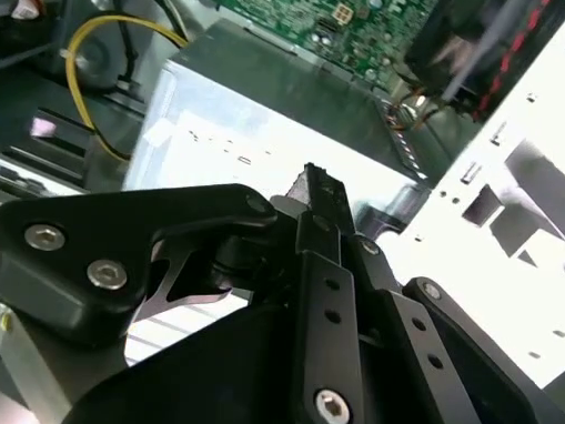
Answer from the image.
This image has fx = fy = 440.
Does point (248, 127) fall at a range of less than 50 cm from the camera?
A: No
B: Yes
B

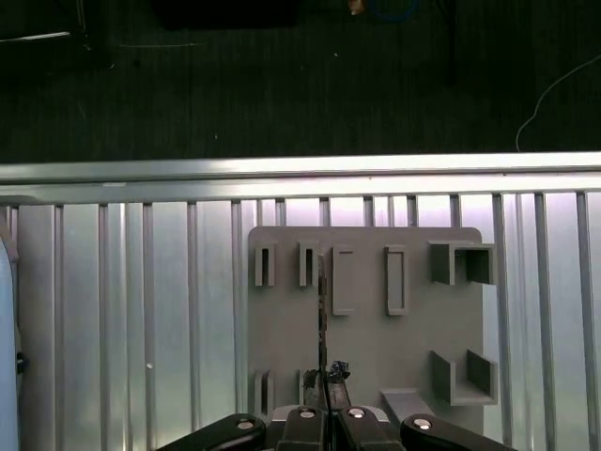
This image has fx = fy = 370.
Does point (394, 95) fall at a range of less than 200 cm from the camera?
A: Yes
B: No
A

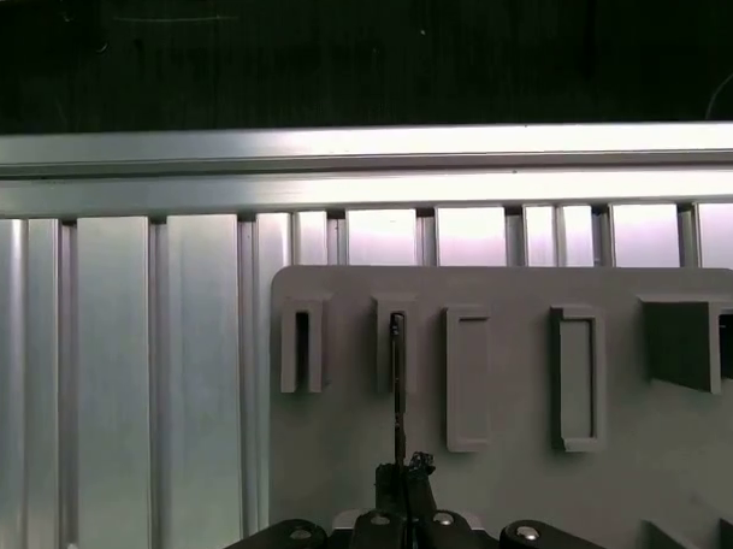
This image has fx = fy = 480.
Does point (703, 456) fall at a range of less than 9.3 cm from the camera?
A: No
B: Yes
A

